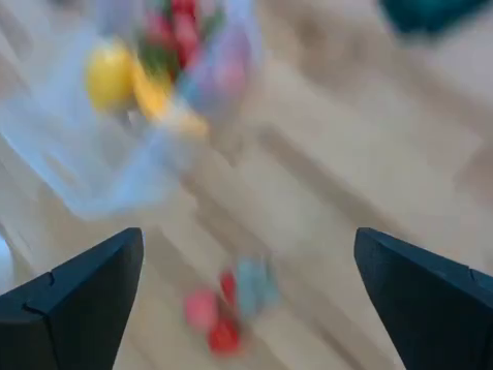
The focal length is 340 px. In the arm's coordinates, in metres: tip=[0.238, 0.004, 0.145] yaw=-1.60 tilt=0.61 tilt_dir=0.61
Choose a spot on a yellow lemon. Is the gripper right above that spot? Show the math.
Yellow lemon: pixel (110, 62)
Spot straight below the gripper: (321, 233)
Gap right in the image ≈ -0.164 m
Gap up in the image ≈ 0.143 m
Image right, in the arm's axes = (cos(yaw), sin(yaw)) = (cos(-1.60), sin(-1.60)) = (-0.029, -1.000)
Image up, in the arm's axes = (-sin(yaw), cos(yaw)) = (1.000, -0.029)
Move = gap right × image right + gap up × image up = -0.164 × (-0.029, -1.000) + 0.143 × (1.000, -0.029) = (0.148, 0.160) m
New position = tip + move = (0.238, 0.004) + (0.148, 0.160) = (0.386, 0.164) m
Distance to move = √(0.148² + 0.160²) = 0.218 m
Lined up (within 0.02 m)? 0.218 ≥ 0.02, so no
